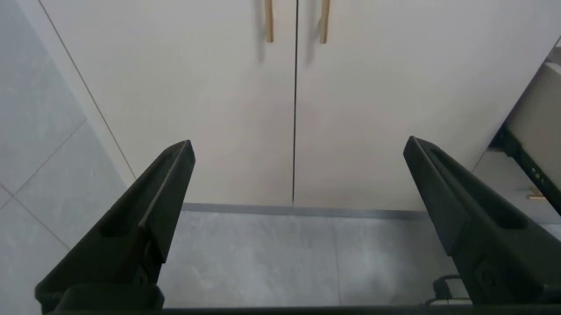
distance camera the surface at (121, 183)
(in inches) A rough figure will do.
Looks like 27 in.
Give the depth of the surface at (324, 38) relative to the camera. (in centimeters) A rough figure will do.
Its depth is about 41 cm.
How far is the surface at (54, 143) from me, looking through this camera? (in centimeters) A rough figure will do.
It's roughly 50 cm from the lens.
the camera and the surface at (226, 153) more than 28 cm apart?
Yes.
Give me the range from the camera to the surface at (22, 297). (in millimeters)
Depth: 457 mm.
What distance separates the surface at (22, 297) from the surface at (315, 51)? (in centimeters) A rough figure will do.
Just about 62 cm.
